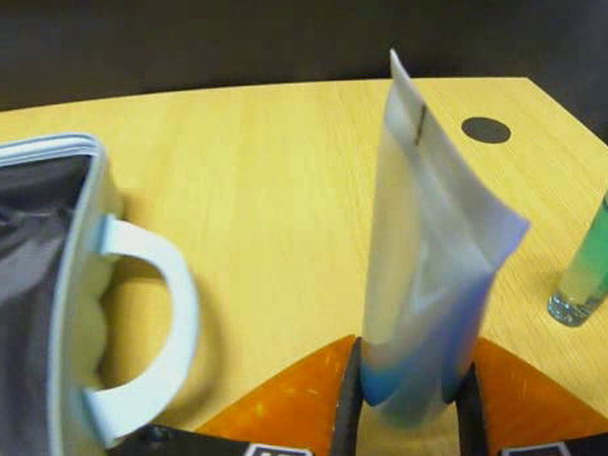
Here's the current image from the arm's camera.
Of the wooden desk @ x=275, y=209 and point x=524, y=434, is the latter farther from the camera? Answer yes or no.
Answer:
No.
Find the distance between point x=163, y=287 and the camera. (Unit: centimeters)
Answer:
27.1
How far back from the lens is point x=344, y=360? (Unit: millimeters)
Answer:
132
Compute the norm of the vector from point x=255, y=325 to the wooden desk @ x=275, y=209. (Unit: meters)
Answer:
0.111
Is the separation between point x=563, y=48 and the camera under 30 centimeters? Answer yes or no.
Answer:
No.
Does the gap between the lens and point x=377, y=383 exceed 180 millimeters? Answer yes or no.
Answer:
No.
